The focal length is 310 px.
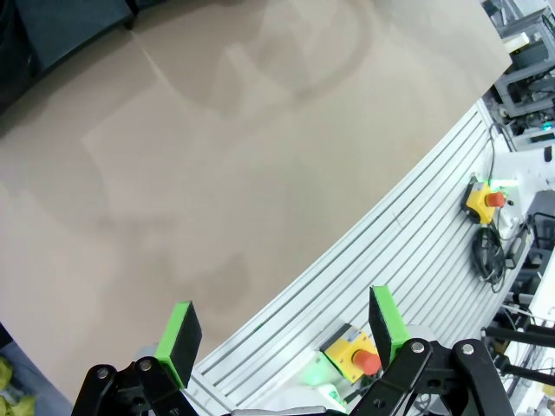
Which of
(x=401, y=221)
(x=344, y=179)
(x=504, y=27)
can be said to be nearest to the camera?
(x=344, y=179)

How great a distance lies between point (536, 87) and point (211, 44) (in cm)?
272.5

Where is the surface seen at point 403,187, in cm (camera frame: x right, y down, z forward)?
(26.2, -5.3, 62.7)

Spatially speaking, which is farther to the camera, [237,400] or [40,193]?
[237,400]

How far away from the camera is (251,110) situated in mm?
365

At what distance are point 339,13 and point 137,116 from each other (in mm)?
344

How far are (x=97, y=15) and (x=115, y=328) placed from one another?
0.33 metres

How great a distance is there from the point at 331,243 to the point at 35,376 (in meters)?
1.35

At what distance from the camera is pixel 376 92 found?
17.26 inches

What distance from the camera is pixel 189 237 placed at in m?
0.33

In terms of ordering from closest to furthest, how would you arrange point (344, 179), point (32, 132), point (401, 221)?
point (32, 132), point (344, 179), point (401, 221)

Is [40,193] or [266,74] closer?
[40,193]

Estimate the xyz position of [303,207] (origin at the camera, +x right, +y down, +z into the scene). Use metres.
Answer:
(0.030, -0.007, 0.385)

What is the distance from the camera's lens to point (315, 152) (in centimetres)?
39.4

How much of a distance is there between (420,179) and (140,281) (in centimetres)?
58.9

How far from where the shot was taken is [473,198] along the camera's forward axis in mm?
666

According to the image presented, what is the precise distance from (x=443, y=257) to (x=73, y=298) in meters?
0.73

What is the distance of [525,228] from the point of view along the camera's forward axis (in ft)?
2.65

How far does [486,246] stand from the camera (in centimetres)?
70.2

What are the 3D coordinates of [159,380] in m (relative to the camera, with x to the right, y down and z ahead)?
(-0.038, 0.053, 0.084)

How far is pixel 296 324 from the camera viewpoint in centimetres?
52.8

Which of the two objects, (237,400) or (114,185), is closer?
(114,185)

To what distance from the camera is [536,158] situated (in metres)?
0.60
